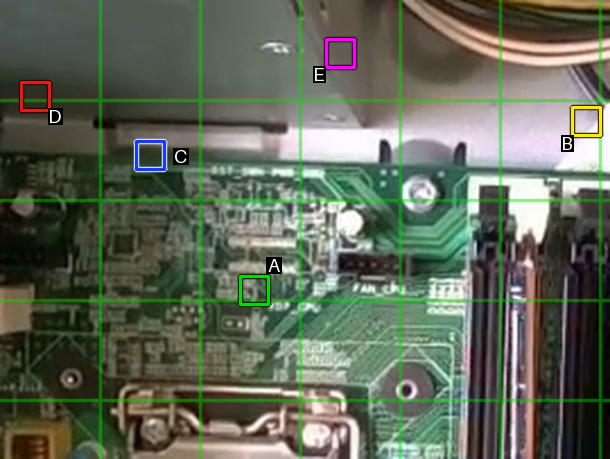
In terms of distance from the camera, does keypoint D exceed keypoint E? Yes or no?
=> yes
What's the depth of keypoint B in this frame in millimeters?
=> approx. 200 mm
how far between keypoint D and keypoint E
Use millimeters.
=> approx. 67 mm
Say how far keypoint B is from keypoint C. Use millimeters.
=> approx. 98 mm
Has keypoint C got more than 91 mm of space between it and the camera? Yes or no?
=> yes
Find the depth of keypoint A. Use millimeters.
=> approx. 202 mm
